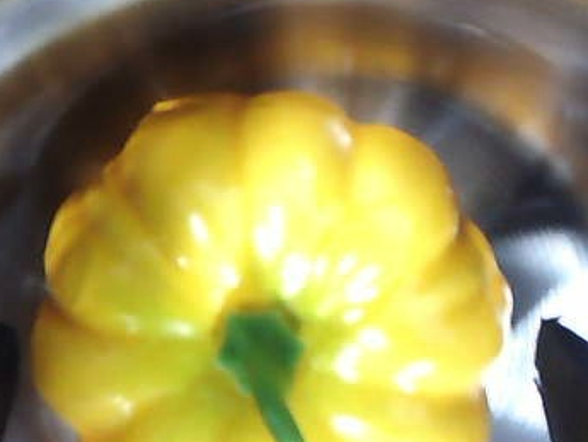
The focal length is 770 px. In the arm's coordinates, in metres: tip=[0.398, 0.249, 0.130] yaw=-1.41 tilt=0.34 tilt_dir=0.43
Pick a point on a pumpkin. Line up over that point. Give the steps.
Pumpkin: at (270, 439)
Going straight down, the gripper lands at: (282, 347)
Error right in the image ~ -0.001 m
Error up in the image ~ -0.011 m
Image right, in the arm's axes = (cos(yaw), sin(yaw)) = (cos(-1.41), sin(-1.41)) = (0.160, -0.987)
Image up, in the arm's axes = (-sin(yaw), cos(yaw)) = (0.987, 0.160)
Move = error right * image right + error up * image up = -0.001 * (0.160, -0.987) + (-0.011) * (0.987, 0.160) = (-0.011, -0.001) m
New position = tip + move = (0.398, 0.249) + (-0.011, -0.001) = (0.387, 0.248) m
Distance to move = sqrt((-0.011)**2 + (-0.001)**2) = 0.011 m
Lined up before moving (within 0.02 m)? 0.011 < 0.02, so yes
